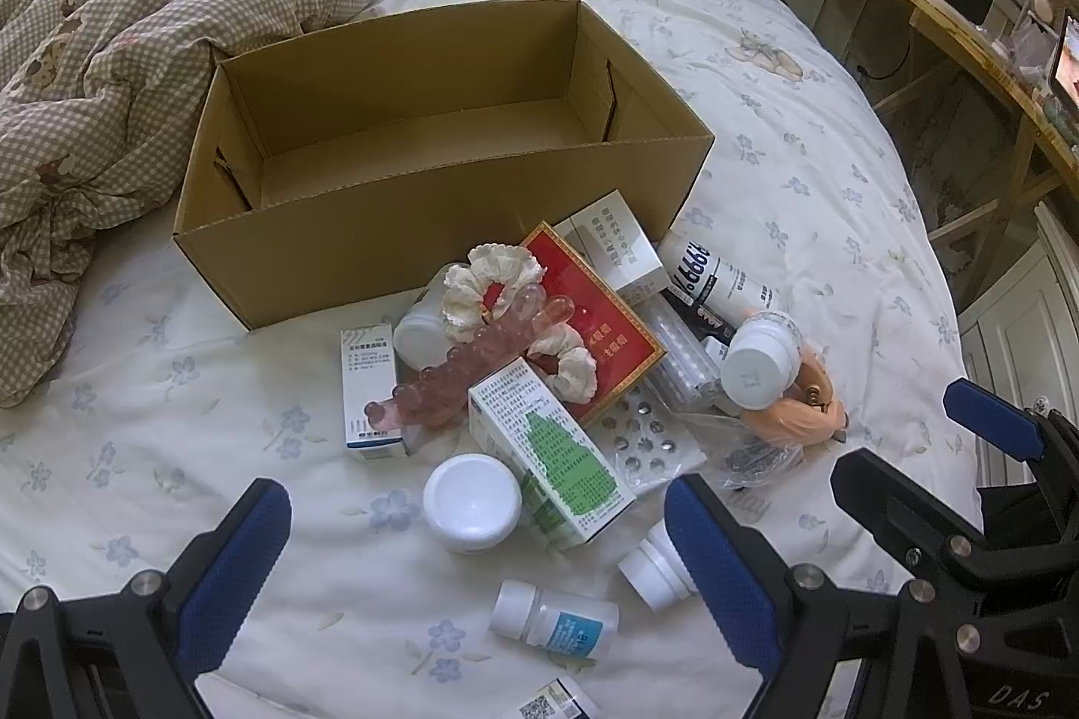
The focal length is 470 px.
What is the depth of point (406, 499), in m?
0.215
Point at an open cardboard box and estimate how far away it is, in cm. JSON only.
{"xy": [432, 208], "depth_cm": 20.0}
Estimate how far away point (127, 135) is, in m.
0.255
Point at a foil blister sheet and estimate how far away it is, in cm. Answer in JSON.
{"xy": [643, 442], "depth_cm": 20.8}
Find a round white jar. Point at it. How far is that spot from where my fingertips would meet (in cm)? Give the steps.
Where the fingertips would meet: pixel (478, 465), depth ≈ 13.1 cm
Round white jar: pixel (473, 502), depth ≈ 16.7 cm
Forward = object depth - fingertip depth = 16.7 - 13.1 = 3.6 cm
Right of the fingertips ≈ -0.2 cm
Down from the fingertips ≈ 2.4 cm
Total distance = √(forward² + right² + down²) = √(3.6² + (-0.2)² + 2.4²) = 4.3 cm
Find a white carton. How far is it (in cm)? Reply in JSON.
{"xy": [617, 250], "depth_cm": 21.5}
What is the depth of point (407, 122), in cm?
34.5
